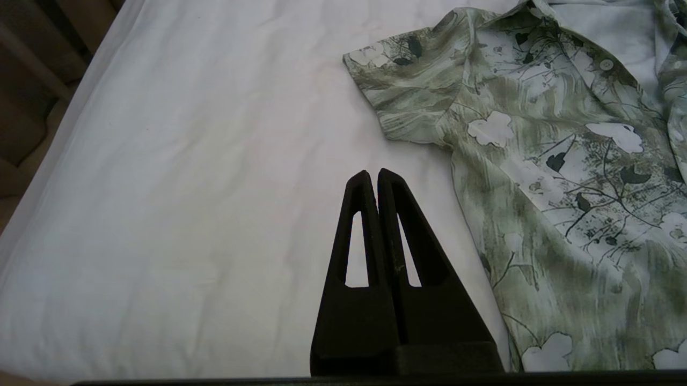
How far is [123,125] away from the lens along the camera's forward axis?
1.158ft

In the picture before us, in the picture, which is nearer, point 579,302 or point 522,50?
point 579,302

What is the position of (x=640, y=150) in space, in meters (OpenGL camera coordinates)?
(0.284, 0.045, -0.331)

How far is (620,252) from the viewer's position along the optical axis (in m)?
0.289

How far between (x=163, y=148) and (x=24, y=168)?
1062 mm

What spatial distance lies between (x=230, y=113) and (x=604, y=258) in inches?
14.69

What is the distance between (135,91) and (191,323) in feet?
0.863

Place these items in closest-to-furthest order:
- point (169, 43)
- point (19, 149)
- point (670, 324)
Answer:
1. point (670, 324)
2. point (169, 43)
3. point (19, 149)

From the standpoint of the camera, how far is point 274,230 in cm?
30.5

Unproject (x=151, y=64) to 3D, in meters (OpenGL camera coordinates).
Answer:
(-0.222, 0.153, -0.401)

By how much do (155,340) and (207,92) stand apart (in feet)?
0.840

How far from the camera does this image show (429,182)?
0.338 m

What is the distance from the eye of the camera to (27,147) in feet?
3.470

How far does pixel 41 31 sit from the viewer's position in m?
1.084

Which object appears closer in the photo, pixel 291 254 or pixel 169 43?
pixel 291 254

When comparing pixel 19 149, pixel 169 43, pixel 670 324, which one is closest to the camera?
pixel 670 324

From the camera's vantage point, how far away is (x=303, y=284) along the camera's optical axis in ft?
0.936

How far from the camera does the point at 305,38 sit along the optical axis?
0.449 meters

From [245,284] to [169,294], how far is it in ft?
0.193

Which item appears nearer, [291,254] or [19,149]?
[291,254]

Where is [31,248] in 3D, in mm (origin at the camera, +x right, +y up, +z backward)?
(-260, -43, -290)

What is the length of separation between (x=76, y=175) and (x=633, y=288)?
19.44 inches

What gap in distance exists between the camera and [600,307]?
275 millimetres
